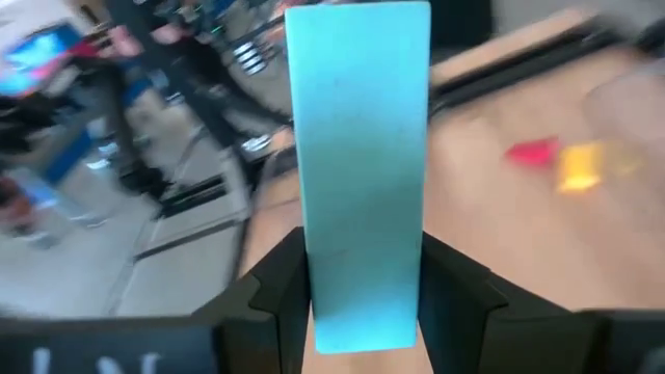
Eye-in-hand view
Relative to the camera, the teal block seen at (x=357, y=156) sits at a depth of three inches.
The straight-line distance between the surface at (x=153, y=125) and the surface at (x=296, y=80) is one hundred sixty-seven inches.
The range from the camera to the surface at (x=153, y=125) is one hundred forty-eight inches.
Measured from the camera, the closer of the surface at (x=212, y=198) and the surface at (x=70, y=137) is the surface at (x=212, y=198).
